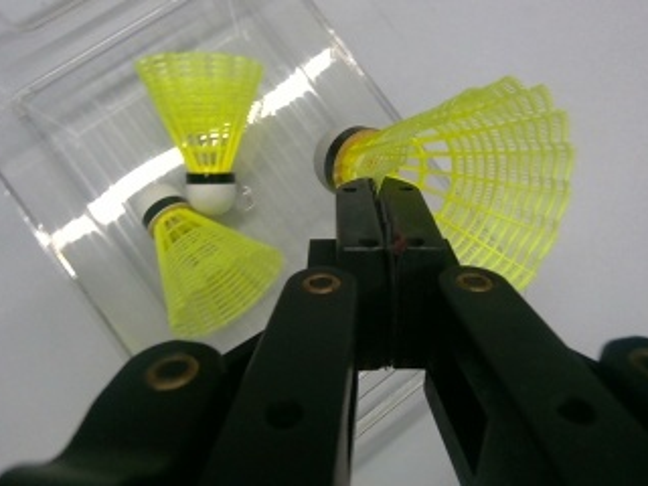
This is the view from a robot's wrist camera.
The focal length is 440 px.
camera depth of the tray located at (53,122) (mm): 266
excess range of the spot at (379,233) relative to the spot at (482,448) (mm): 31
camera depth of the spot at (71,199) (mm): 262
